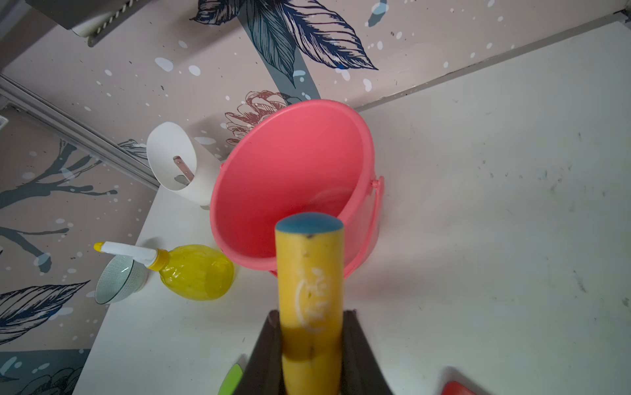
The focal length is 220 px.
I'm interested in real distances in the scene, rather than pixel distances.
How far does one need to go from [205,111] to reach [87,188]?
15.44 inches

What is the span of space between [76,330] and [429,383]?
30.58 inches

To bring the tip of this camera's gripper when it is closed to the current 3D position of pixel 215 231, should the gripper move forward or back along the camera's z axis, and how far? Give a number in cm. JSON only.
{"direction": "forward", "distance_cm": 15.7}

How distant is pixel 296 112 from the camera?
0.306m

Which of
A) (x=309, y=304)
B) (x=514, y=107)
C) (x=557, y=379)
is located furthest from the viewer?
(x=514, y=107)

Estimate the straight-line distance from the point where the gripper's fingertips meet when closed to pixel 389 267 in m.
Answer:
0.265

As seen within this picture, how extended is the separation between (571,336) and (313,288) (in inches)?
12.97

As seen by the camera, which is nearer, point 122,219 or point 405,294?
point 405,294

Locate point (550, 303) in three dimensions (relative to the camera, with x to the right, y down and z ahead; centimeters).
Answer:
(26.3, 11.3, 24.7)

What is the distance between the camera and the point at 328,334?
0.242ft

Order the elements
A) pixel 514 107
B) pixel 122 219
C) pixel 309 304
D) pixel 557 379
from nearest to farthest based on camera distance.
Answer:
pixel 309 304, pixel 557 379, pixel 514 107, pixel 122 219

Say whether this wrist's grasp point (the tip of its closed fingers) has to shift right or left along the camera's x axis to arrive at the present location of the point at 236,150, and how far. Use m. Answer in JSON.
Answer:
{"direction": "left", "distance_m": 0.114}

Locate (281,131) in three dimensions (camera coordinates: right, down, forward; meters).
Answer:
(-0.052, -0.087, 0.323)

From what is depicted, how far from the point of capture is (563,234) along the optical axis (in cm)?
27.0

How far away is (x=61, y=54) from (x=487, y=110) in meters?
0.853

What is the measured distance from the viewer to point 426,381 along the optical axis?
25.8 cm

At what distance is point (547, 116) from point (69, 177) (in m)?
1.041

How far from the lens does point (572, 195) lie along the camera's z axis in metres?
0.283

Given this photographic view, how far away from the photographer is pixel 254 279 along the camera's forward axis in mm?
417

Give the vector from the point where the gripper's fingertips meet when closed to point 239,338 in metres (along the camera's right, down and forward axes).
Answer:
(-0.133, 0.176, 0.281)

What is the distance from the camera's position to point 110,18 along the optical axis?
29.0 cm

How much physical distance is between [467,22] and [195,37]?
0.538 meters

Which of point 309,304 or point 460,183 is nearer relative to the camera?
point 309,304

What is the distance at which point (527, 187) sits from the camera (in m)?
0.308

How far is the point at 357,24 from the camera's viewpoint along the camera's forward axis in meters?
0.434

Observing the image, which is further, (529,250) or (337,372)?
(529,250)

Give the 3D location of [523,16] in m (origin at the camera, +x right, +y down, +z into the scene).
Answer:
(0.389, -0.312, 0.415)
